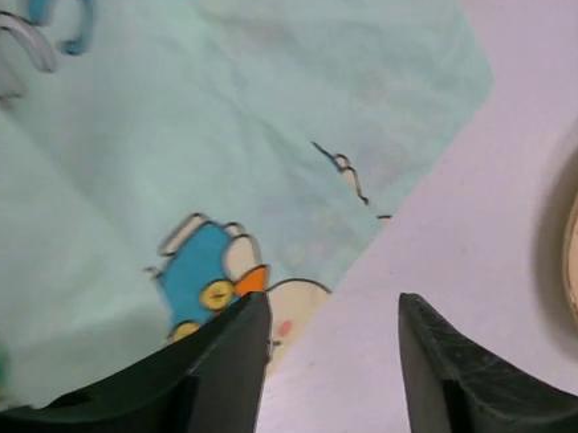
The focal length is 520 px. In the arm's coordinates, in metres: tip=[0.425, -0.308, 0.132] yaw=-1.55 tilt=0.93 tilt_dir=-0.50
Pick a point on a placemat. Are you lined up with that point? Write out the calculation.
Placemat: pixel (188, 119)
Spot straight below the gripper: (210, 258)
Error right in the image: about -0.008 m
Error up in the image: about 0.062 m
Image right, in the arm's axes = (cos(yaw), sin(yaw)) = (cos(-1.55), sin(-1.55)) = (0.021, -1.000)
Image up, in the arm's axes = (-sin(yaw), cos(yaw)) = (1.000, 0.021)
Move = error right * image right + error up * image up = -0.008 * (0.021, -1.000) + 0.062 * (1.000, 0.021) = (0.062, 0.009) m
Target = tip + move = (0.425, -0.308) + (0.062, 0.009) = (0.487, -0.299) m
Distance to move = sqrt(0.062^2 + 0.009^2) = 0.063 m
Lined up (within 0.02 m)? 0.063 >= 0.02, so no
